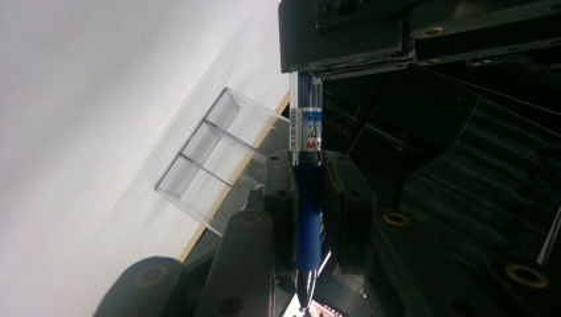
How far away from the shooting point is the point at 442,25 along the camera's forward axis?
7.0cm

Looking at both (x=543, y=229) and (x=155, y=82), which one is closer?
(x=155, y=82)

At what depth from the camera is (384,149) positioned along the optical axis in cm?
250.5

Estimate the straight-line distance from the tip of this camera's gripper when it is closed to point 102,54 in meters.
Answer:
0.137

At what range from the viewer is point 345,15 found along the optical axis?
0.270 feet

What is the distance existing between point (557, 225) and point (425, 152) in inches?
47.98

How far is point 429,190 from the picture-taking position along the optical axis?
2.606 meters

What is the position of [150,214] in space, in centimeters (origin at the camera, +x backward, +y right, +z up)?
(-29.3, -13.3, -5.8)

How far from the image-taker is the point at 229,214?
0.257m

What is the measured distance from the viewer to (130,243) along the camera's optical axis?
11.35 inches

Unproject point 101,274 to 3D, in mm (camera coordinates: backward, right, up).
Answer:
(-271, -170, -110)

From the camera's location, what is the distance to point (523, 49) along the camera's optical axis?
91 millimetres

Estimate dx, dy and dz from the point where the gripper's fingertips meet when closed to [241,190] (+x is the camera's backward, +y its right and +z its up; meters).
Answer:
(-0.149, -0.044, -0.023)

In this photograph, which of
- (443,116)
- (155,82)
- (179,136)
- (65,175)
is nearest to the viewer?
(65,175)

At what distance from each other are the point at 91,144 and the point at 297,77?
163 mm

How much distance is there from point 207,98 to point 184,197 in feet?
0.319

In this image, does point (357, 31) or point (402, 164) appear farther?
point (402, 164)

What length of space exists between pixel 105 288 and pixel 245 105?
0.235 meters

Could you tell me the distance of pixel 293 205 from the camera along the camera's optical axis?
0.076 m

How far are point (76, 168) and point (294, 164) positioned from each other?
0.165 meters

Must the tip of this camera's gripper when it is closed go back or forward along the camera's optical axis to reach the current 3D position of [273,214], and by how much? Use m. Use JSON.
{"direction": "back", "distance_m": 0.036}

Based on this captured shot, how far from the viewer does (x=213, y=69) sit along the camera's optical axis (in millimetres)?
264

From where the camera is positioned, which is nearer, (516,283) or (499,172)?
(516,283)

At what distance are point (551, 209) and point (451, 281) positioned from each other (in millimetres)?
3304

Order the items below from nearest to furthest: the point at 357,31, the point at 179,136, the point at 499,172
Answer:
1. the point at 357,31
2. the point at 179,136
3. the point at 499,172

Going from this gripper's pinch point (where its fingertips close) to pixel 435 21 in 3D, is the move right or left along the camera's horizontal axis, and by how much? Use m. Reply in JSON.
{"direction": "right", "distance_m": 0.029}

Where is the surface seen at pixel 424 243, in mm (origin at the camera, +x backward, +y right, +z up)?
(-60, 30, -18)
